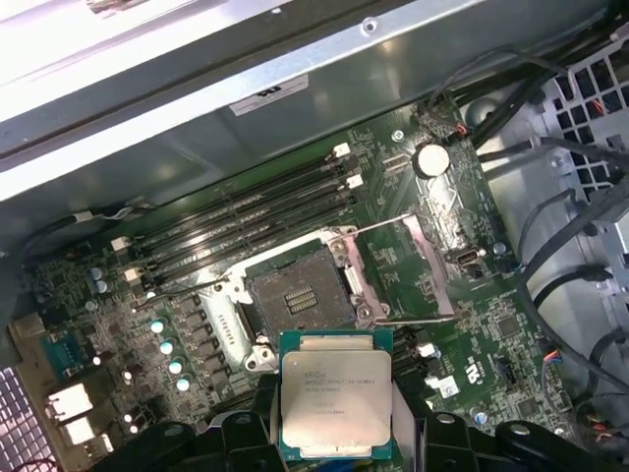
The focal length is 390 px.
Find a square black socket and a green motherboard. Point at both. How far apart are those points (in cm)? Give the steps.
Square black socket: pixel (295, 294), depth ≈ 25.5 cm
Green motherboard: pixel (502, 324), depth ≈ 26.2 cm
Gap across the image ≈ 14.2 cm
Depth gap = 26.2 − 25.5 = 0.7 cm
Total distance = √(gap across the image² + depth gap²) = √(14.2² + 0.7²) = 14.2 cm
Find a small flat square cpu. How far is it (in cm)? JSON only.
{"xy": [334, 391], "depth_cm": 15.1}
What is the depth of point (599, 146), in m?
0.237
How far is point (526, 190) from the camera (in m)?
0.272
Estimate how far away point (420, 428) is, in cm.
11.0
